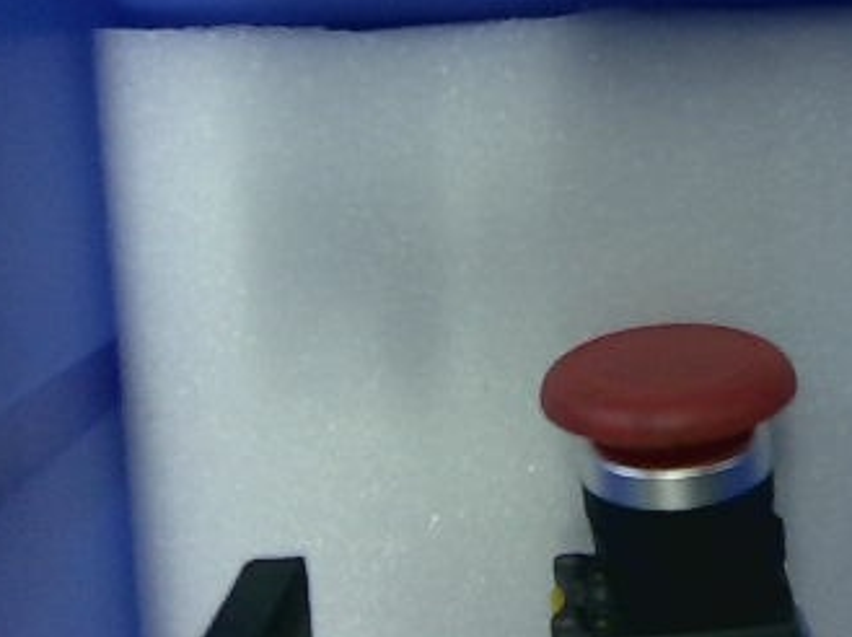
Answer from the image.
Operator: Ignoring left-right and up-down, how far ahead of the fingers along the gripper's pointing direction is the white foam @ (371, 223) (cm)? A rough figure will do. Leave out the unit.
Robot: 4
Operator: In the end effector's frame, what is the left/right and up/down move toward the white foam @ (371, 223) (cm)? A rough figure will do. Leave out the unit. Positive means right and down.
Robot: -5, -4
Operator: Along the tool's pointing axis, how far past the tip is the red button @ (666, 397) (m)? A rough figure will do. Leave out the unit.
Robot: 0.01
